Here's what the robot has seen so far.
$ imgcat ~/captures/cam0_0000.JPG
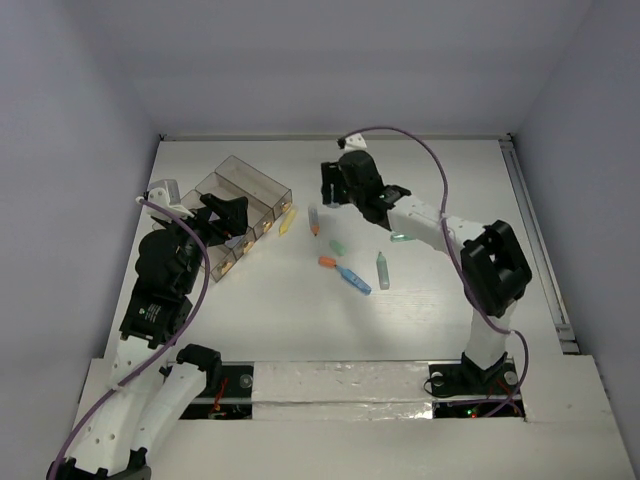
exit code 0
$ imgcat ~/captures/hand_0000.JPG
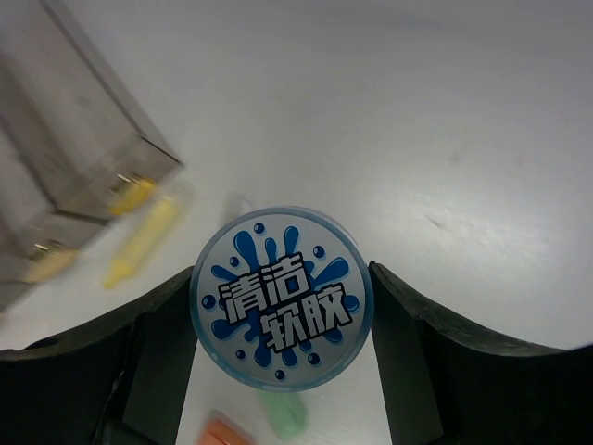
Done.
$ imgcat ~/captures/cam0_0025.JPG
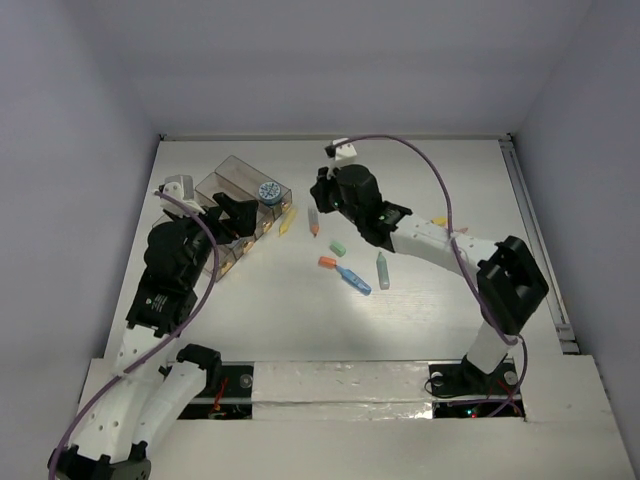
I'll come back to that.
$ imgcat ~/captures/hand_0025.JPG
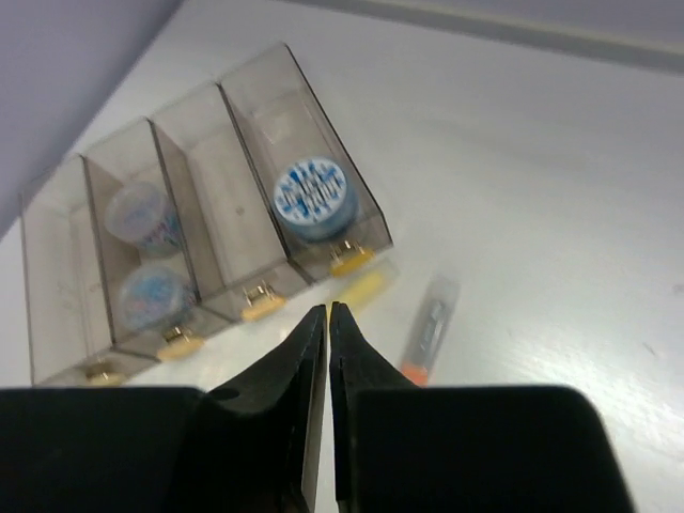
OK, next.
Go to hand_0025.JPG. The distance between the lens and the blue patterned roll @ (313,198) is 32.3 centimeters.
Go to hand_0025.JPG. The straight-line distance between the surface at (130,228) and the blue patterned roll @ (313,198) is 18.6 centimeters.
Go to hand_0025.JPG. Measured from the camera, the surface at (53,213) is 45.9 centimeters away.
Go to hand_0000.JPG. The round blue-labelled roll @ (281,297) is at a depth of 11.8 centimeters.
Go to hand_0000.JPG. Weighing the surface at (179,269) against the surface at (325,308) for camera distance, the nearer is the surface at (325,308).
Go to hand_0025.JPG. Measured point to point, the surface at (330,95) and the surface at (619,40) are 28.6 centimeters apart.
